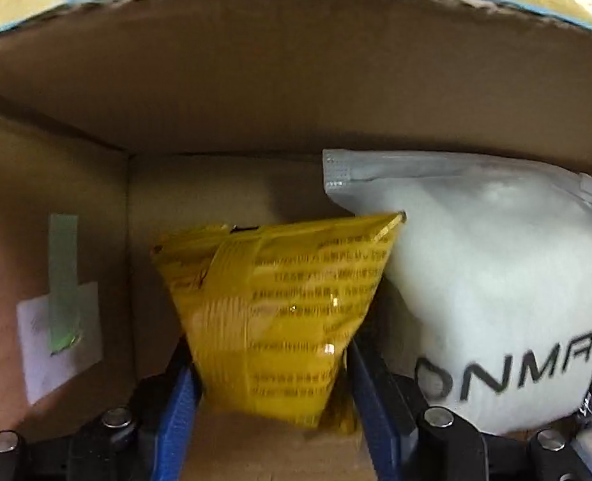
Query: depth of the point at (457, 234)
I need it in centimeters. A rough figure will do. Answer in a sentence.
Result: In this image, the depth of the point at (457, 234) is roughly 11 cm.
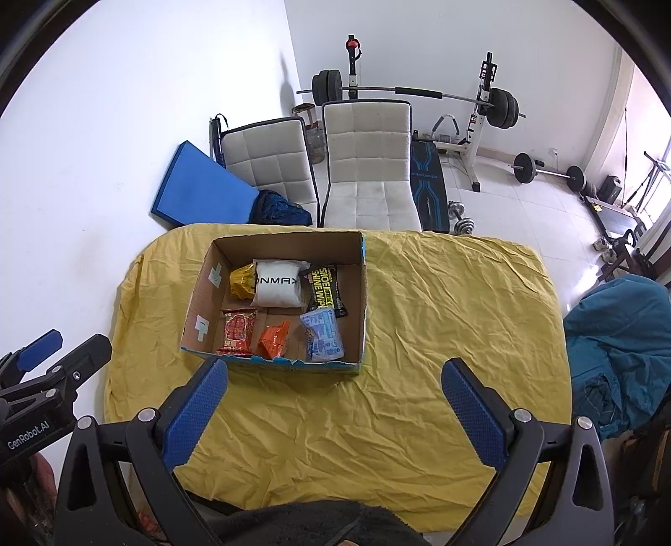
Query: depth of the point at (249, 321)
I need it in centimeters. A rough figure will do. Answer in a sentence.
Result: In this image, the depth of the point at (249, 321) is roughly 51 cm.
